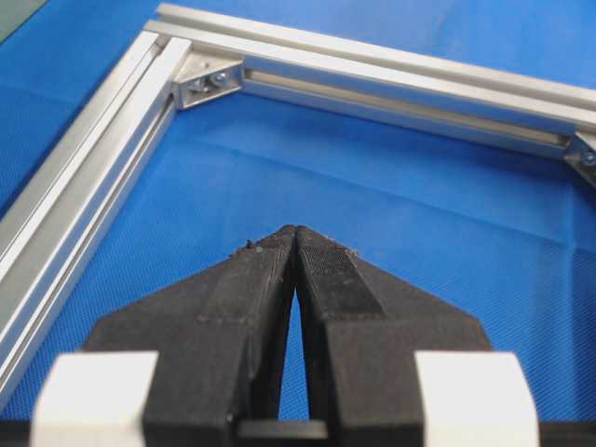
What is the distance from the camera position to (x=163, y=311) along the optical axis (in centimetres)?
8.1

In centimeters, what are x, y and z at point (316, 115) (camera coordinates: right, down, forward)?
(1.6, -5.6, 31.8)

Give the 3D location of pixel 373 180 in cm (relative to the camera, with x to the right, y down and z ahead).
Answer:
(4.3, -1.9, 29.2)

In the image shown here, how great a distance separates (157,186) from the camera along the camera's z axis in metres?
0.28

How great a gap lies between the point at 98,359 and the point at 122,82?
24.0cm

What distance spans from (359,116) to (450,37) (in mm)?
103

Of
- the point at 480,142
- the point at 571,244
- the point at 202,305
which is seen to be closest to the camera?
the point at 202,305

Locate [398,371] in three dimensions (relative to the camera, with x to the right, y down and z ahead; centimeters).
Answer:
(1.3, 1.7, 6.8)

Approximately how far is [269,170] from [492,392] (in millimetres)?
232

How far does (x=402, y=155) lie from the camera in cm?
30.4

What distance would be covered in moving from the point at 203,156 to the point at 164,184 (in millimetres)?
26

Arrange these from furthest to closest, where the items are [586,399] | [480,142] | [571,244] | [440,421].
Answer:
[480,142], [571,244], [586,399], [440,421]

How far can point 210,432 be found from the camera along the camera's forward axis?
6.1 centimetres

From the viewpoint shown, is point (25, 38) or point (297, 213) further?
point (25, 38)

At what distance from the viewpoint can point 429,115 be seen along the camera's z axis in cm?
30.7

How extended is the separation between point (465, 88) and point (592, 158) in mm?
71

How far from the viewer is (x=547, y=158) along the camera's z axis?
31.0 centimetres

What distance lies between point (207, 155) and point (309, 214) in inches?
2.41

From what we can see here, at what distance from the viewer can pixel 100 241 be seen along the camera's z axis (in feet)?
0.83

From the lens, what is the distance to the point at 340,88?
1.026 ft

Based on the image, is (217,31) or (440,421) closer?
(440,421)

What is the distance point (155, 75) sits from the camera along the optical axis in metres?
0.29

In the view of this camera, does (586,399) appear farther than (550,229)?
No
